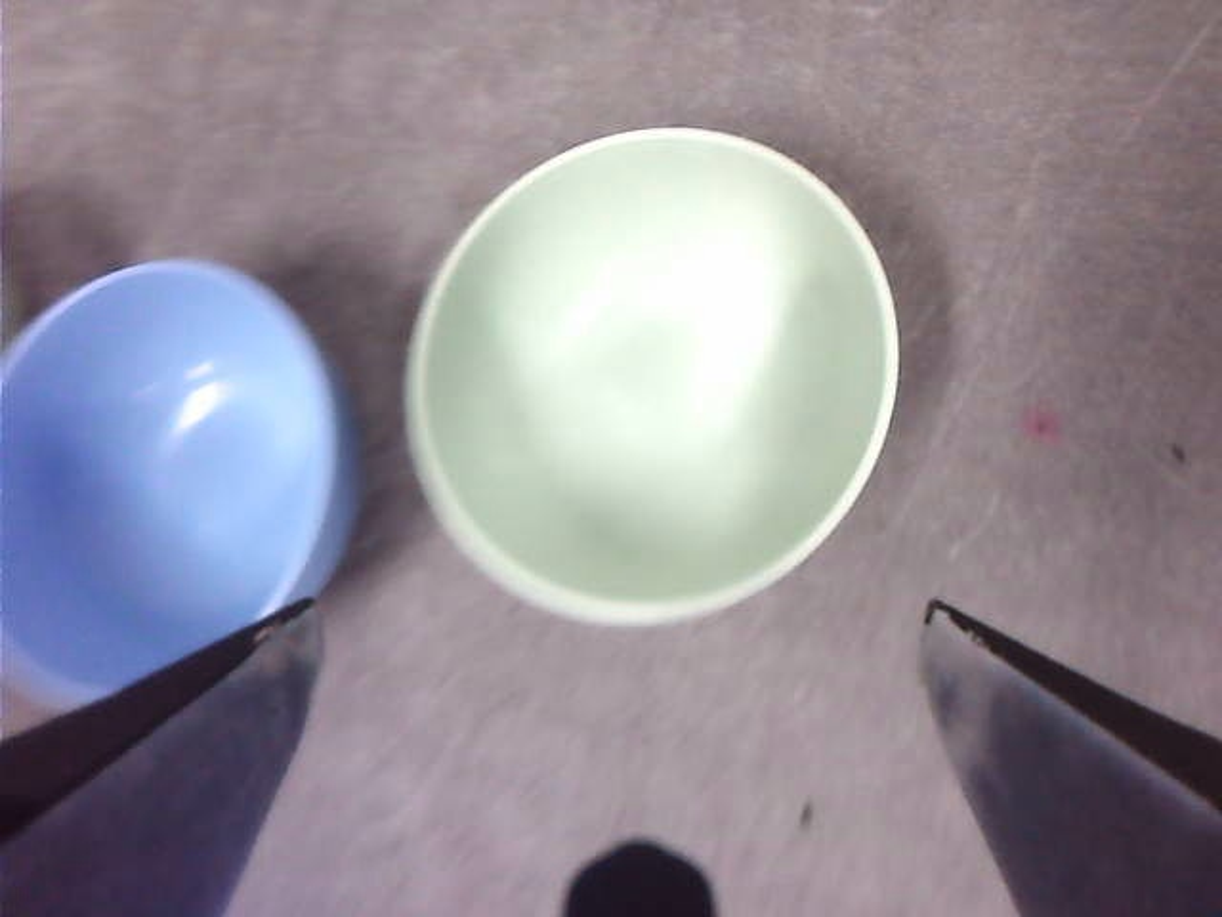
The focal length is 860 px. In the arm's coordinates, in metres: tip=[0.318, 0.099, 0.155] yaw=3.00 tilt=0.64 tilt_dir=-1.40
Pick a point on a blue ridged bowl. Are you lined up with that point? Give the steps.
Blue ridged bowl: pixel (163, 469)
Where the gripper would land if lowered vertically: (722, 643)
Gap right in the picture ≈ -0.209 m
Gap up in the picture ≈ 0.064 m
Picture right, in the arm's axes = (cos(yaw), sin(yaw)) = (cos(3.00), sin(3.00)) = (-0.990, 0.141)
Picture up, in the arm's axes = (-sin(yaw), cos(yaw)) = (-0.141, -0.990)
Move = gap right × picture right + gap up × picture up = -0.209 × (-0.990, 0.141) + 0.064 × (-0.141, -0.990) = (0.198, -0.093) m
Target = tip + move = (0.318, 0.099) + (0.198, -0.093) = (0.516, 0.006) m
Distance to move = √(0.198² + (-0.093)²) = 0.219 m
Lined up (within 0.02 m)? 0.219 ≥ 0.02, so no
